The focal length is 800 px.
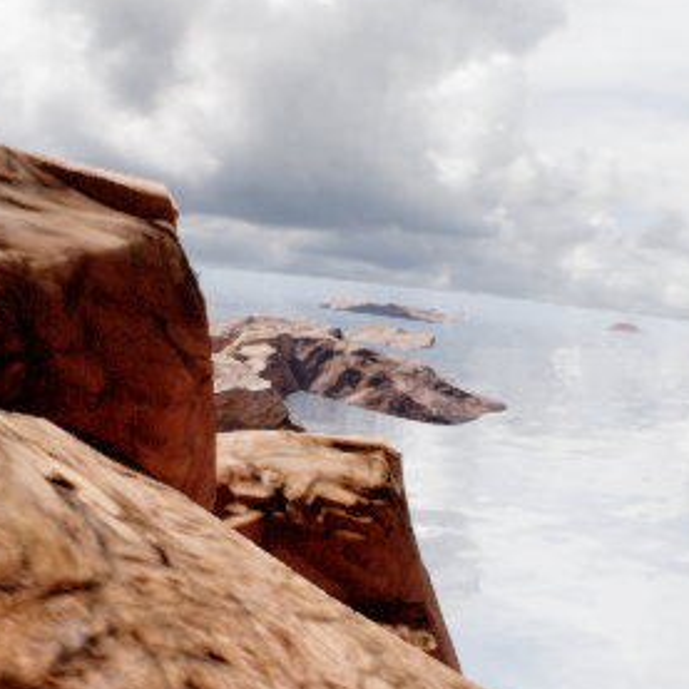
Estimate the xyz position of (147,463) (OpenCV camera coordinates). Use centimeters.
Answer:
(-291, 182, 1153)

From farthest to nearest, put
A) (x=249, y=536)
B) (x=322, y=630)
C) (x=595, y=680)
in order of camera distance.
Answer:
(x=595, y=680), (x=249, y=536), (x=322, y=630)

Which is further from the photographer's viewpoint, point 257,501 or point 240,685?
point 257,501

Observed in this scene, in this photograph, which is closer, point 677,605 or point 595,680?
point 595,680

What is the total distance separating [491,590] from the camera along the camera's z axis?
65.9 m

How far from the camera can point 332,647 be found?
783 cm

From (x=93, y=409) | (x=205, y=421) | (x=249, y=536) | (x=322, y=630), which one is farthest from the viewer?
(x=249, y=536)

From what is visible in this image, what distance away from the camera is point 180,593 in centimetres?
652

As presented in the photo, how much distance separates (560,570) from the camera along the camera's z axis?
7203 cm

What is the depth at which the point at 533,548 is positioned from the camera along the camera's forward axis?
7698 centimetres

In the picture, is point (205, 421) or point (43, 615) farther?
point (205, 421)

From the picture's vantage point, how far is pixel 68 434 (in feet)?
30.3

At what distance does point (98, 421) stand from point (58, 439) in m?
2.09

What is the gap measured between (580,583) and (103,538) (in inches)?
2763

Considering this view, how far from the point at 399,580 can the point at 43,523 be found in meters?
24.2

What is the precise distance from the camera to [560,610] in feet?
209

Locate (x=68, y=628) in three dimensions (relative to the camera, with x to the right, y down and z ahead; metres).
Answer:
(-1.70, 1.76, 4.67)

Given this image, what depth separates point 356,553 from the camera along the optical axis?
27176mm

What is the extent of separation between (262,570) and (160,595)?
2.71 m

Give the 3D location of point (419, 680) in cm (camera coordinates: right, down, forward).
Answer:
(83, 384, 867)

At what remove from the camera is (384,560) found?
27786mm

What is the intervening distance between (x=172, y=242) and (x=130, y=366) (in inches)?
139

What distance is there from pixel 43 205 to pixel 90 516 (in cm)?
715
